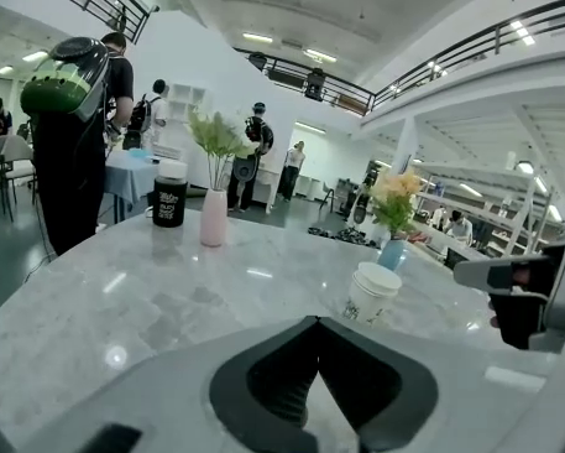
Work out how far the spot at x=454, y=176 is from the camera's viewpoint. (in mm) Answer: 1871 millimetres
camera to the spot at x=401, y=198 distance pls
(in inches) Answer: 15.6 inches
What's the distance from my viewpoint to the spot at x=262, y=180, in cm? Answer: 319.1 centimetres
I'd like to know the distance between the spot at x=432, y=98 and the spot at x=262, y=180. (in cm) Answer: 295.5 centimetres
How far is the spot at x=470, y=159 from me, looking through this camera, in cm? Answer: 271.6 centimetres
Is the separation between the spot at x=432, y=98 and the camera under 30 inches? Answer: no
